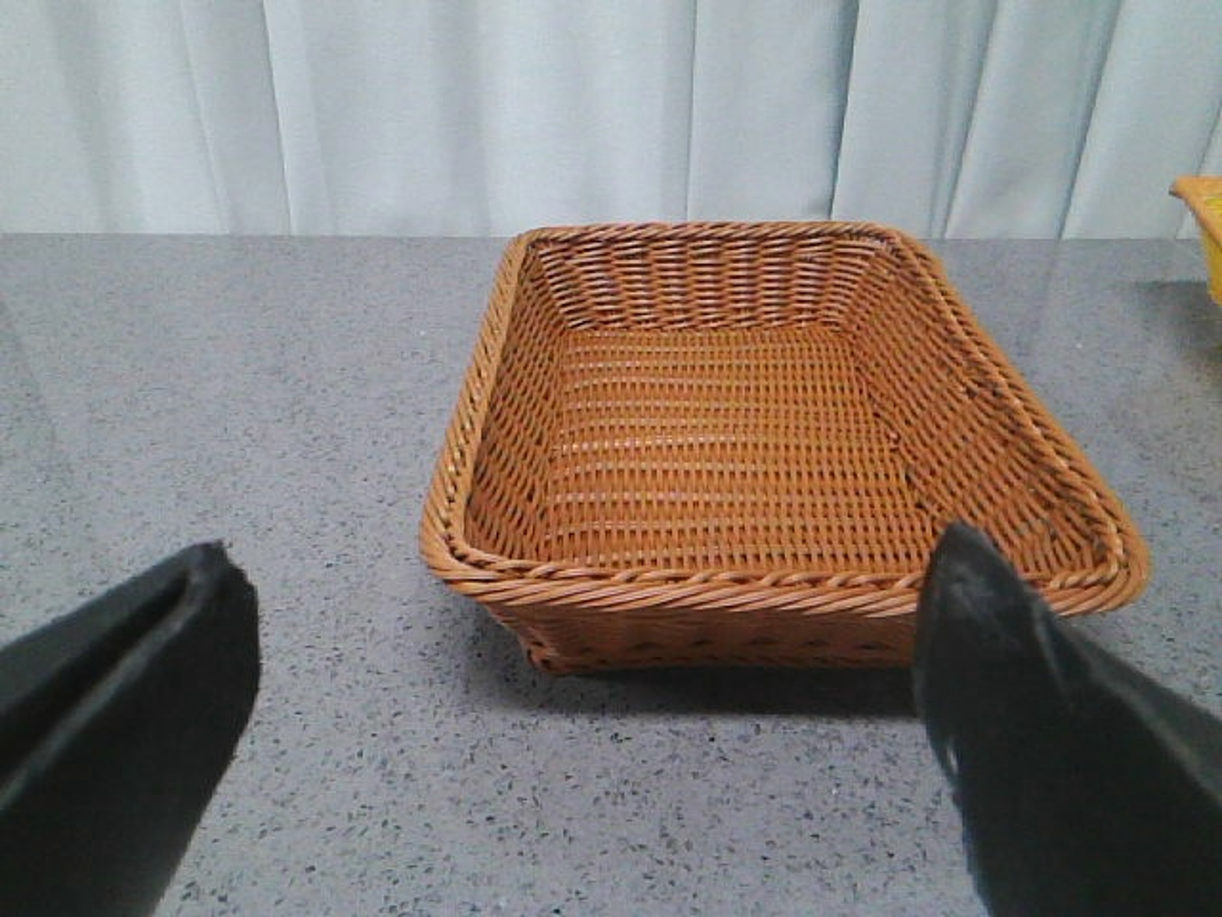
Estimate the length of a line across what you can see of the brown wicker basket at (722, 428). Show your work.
True size ≈ 24.2 cm
Edges: (441, 451), (1067, 437)
Apparent size = √((1067 - 441)² + (451 - 437)²) = 626 px
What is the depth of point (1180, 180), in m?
0.600
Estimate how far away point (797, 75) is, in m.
0.693
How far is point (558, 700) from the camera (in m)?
0.335
